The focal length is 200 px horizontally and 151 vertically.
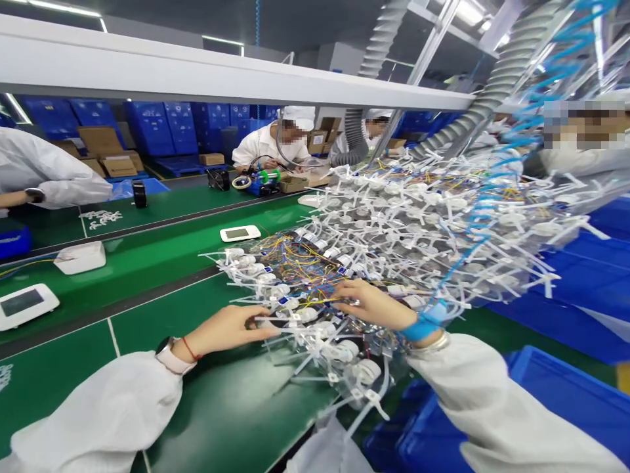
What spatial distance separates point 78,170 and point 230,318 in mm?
822

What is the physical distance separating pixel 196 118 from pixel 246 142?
3918 millimetres

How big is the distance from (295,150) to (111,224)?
120.5cm

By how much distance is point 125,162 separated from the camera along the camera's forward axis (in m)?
2.35

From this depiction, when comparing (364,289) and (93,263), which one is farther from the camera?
(93,263)

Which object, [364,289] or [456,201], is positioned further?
[456,201]

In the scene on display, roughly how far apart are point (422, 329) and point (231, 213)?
693mm

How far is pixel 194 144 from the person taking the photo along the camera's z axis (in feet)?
12.94

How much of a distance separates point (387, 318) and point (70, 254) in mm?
736

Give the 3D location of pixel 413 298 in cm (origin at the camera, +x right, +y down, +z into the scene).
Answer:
(17.9, 16.3, 48.1)

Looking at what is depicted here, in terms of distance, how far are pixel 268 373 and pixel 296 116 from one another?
131.8 centimetres

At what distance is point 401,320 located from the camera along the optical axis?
32.6 cm

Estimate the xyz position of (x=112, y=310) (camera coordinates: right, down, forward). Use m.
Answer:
(-0.408, 0.204, 0.317)

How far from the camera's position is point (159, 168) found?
380.5 centimetres

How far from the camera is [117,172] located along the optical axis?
2.25 metres

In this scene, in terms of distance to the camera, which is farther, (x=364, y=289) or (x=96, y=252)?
(x=96, y=252)

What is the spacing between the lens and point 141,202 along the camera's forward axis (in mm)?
660

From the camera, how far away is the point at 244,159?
1.26 m

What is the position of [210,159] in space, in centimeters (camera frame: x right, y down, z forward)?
(-177.9, -178.3, 316.7)

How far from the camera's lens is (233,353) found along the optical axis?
317mm

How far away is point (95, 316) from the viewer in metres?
0.30
